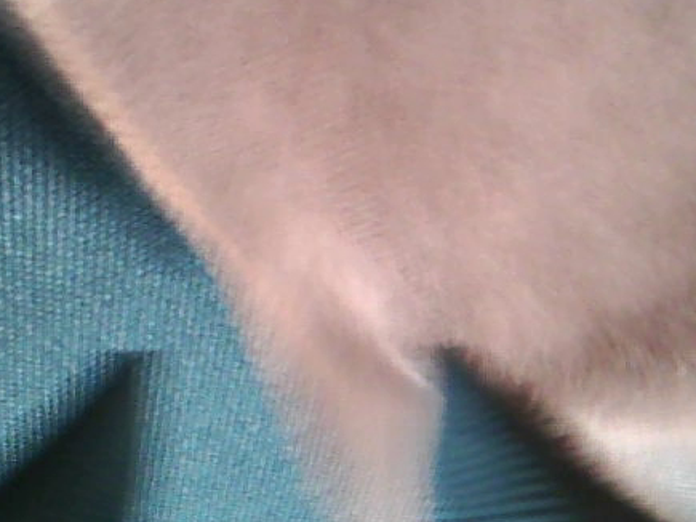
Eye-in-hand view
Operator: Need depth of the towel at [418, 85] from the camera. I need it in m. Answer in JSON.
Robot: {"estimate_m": 0.127}
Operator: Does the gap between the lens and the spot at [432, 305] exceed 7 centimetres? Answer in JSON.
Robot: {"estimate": true}
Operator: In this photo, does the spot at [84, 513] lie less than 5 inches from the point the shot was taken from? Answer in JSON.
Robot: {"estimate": true}
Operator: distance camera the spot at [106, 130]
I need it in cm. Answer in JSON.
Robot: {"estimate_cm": 12.9}
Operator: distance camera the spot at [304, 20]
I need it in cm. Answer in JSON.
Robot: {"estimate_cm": 11.9}
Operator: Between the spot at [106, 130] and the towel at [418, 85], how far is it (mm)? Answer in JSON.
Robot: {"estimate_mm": 52}
